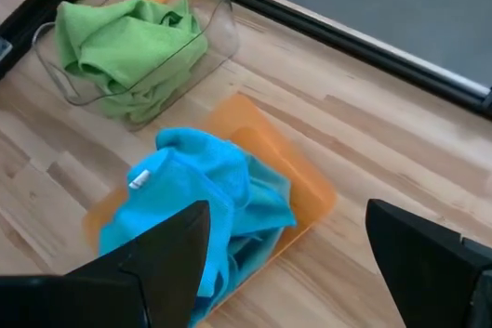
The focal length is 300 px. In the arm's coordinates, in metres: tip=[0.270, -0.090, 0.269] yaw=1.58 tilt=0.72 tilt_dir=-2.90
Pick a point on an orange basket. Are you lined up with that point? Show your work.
Orange basket: pixel (309, 194)
Where the gripper would land if lowered vertically: (316, 251)
Offset right in the picture ≈ -0.005 m
Offset up in the picture ≈ 0.072 m
Picture right, in the arm's axes = (cos(yaw), sin(yaw)) = (cos(1.58), sin(1.58)) = (-0.009, 1.000)
Picture up, in the arm's axes = (-sin(yaw), cos(yaw)) = (-1.000, -0.009)
Move = offset right × picture right + offset up × picture up = -0.005 × (-0.009, 1.000) + 0.072 × (-1.000, -0.009) = (-0.072, -0.006) m
New position = tip + move = (0.270, -0.090) + (-0.072, -0.006) = (0.198, -0.096) m
Length of the move = √((-0.072)² + (-0.006)²) = 0.072 m
Lined up (within 0.02 m)? 0.072 ≥ 0.02, so no
